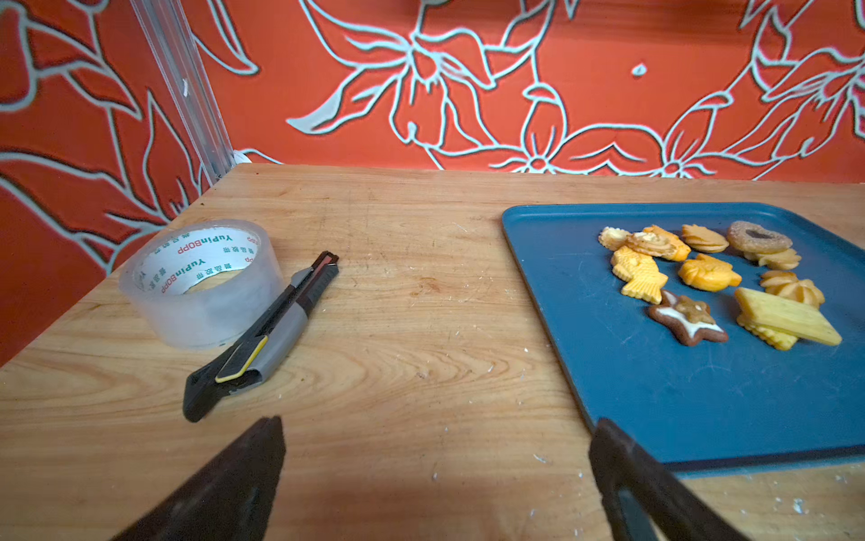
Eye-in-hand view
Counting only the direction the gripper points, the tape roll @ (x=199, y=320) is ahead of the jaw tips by 10 cm.
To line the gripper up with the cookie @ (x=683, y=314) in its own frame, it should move 19 cm to the right and 5 cm down.
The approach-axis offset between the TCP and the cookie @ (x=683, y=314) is 13 cm.
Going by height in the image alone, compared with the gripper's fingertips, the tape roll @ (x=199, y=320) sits higher.
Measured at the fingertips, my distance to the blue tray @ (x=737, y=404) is 22 cm.
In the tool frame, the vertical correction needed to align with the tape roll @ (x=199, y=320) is 4 cm down.
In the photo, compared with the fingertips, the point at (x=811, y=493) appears lower.
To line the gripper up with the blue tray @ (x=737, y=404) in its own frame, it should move 19 cm to the right and 8 cm down.
